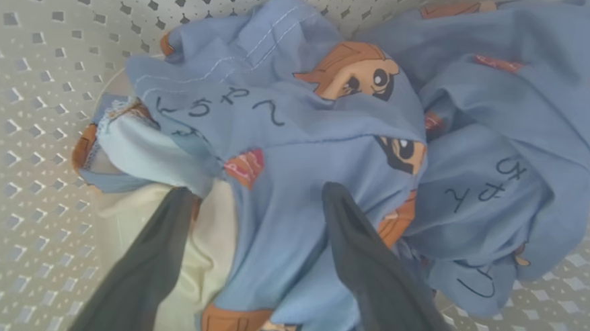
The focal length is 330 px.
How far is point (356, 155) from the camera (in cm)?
12.4
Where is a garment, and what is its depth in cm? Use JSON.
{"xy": [513, 68], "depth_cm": 13.4}
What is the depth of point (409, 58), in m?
0.173
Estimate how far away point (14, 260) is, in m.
0.116
